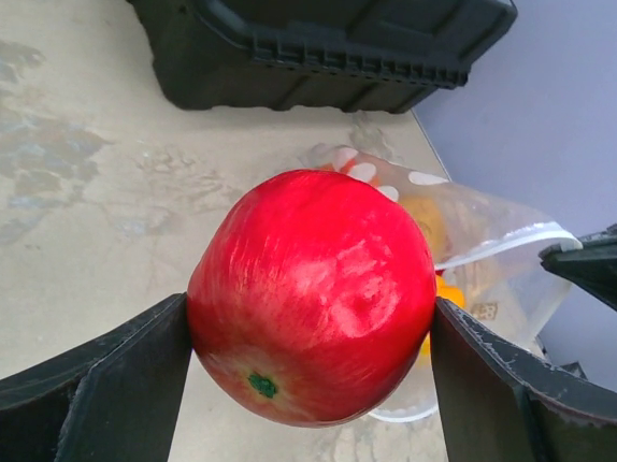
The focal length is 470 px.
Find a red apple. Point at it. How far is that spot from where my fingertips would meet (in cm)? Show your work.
Where the fingertips would meet: pixel (311, 306), depth ≈ 14.8 cm
Red apple: pixel (311, 291), depth ≈ 11.5 cm
Forward = object depth − fingertip depth = 11.5 − 14.8 = -3.3 cm
Right of the fingertips ≈ 0.1 cm
Down from the fingertips ≈ -0.9 cm
Total distance = √(forward² + right² + down²) = √((-3.3)² + 0.1² + (-0.9)²) = 3.4 cm
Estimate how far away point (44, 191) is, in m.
0.329
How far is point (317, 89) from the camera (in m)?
0.511
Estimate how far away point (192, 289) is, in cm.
13.3
